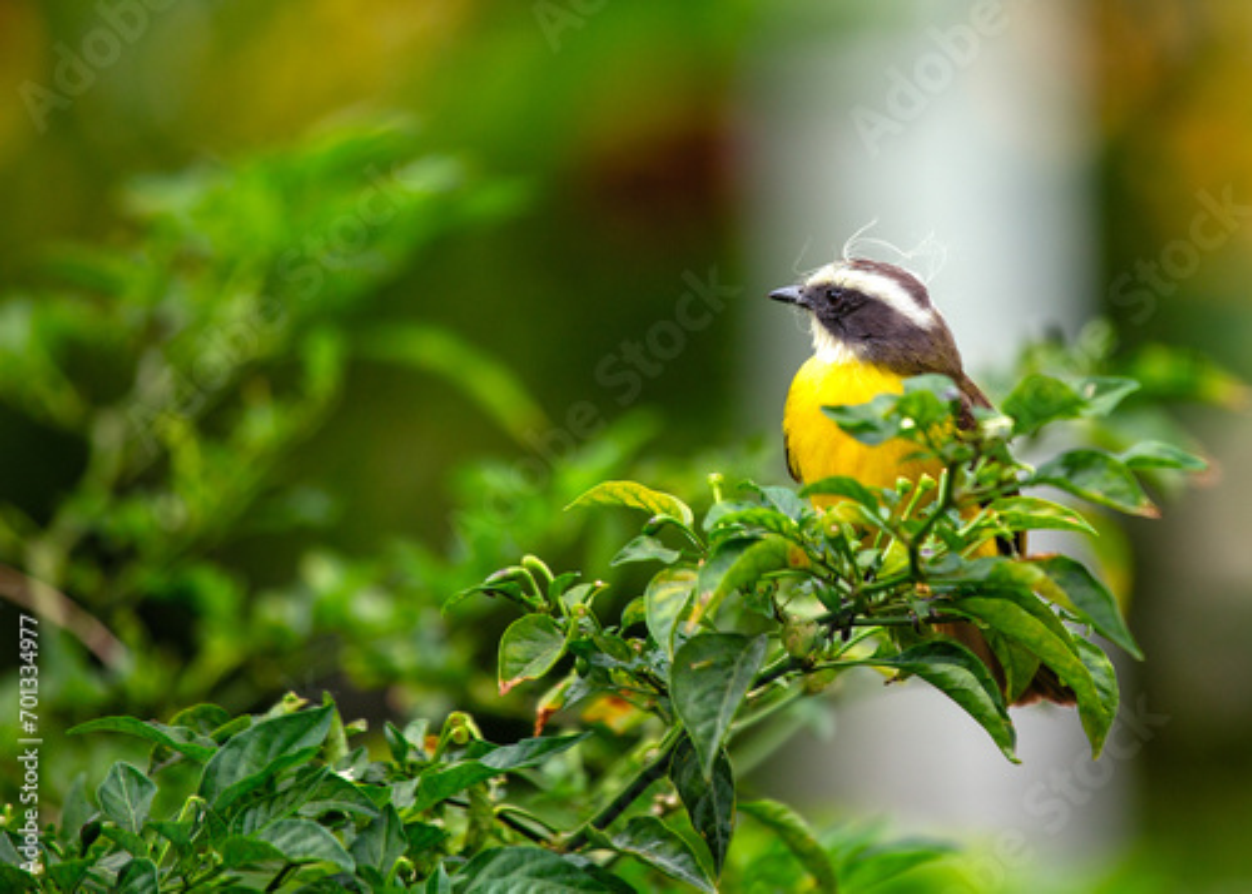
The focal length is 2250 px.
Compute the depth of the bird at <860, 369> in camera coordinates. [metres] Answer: 0.670 metres
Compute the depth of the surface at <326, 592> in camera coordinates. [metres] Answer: 0.763 metres
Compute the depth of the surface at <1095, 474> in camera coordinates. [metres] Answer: 0.468 metres
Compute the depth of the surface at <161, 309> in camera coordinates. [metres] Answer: 0.804 metres
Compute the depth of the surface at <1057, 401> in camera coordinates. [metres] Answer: 0.468 metres
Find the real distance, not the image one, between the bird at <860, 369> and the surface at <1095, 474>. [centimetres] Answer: 20.5 centimetres
